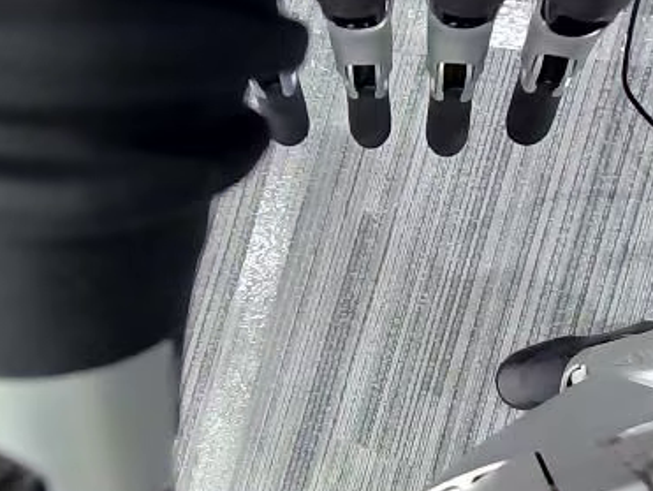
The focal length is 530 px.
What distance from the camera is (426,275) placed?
1.968 feet

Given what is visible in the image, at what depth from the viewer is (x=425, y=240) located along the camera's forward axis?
0.606 metres

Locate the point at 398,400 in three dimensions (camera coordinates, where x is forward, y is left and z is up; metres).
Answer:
(0.594, -0.082, -0.175)

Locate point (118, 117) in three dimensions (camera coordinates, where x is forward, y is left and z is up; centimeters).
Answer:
(5.6, 2.1, 1.3)

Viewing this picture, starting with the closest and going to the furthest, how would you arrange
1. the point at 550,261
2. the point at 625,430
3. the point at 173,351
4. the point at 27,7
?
the point at 27,7 → the point at 173,351 → the point at 625,430 → the point at 550,261

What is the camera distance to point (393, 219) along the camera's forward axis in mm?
624

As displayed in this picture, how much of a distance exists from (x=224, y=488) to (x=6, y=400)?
0.663 m

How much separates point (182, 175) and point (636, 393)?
0.193 metres

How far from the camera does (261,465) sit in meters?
0.648

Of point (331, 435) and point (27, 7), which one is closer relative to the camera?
point (27, 7)

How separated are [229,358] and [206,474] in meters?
0.145

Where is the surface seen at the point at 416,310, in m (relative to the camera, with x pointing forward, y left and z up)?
(0.599, -0.103, -0.075)

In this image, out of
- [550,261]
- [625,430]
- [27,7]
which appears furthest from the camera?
[550,261]

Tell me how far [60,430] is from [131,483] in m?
0.014

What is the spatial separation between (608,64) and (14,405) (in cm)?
64.0

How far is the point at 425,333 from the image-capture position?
1.943 feet

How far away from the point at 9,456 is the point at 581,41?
158 millimetres

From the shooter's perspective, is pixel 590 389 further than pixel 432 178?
No

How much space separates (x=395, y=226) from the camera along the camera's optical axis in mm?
622

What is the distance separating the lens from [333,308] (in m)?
0.637

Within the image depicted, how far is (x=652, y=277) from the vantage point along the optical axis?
1.687ft

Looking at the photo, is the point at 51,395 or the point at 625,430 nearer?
the point at 51,395

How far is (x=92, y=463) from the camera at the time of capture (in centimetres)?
7.4
